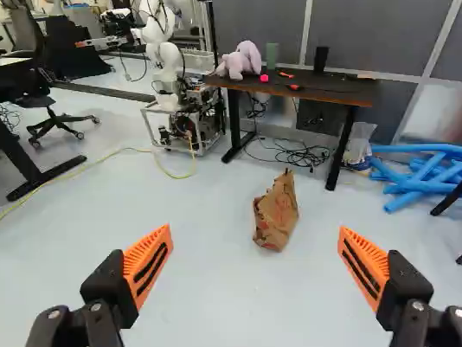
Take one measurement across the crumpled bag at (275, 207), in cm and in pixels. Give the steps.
Real size: about 37.5 cm
Edge pixels: (275, 178), (275, 251)
Size in the image = 251 - 178 = 73 px
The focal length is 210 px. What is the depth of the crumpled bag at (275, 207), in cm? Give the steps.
Depth = focal length * real size / size in the image = 210 * 37.5 / 73 = 107.9 cm
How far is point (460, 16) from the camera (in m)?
1.11
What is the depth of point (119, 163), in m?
1.74
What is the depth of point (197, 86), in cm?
154.3
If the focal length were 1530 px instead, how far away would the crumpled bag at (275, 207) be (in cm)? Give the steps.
Depth = focal length * real size / size in the image = 1530 * 37.5 / 73 = 786.0 cm
